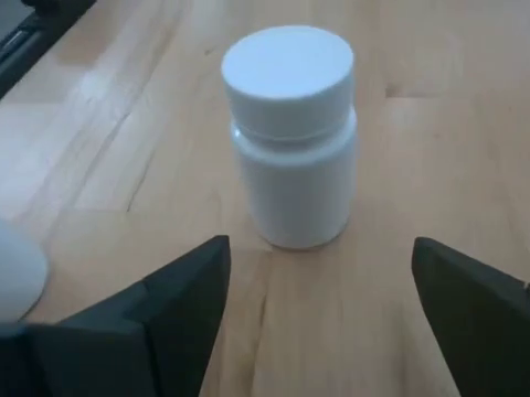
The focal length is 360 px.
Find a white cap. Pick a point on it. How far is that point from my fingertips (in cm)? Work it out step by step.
Where the fingertips would meet: at (325, 258), depth ≈ 10.9 cm
White cap: at (287, 64), depth ≈ 9.6 cm
Forward = object depth - fingertip depth = 9.6 - 10.9 = -1.3 cm
Right of the fingertips ≈ -1.1 cm
Down from the fingertips ≈ -5.4 cm
Distance = √(forward² + right² + down²) = √((-1.3)² + (-1.1)² + (-5.4)²) = 5.7 cm
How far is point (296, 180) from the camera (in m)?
0.108
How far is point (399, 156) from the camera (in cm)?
17.1
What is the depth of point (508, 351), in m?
0.067
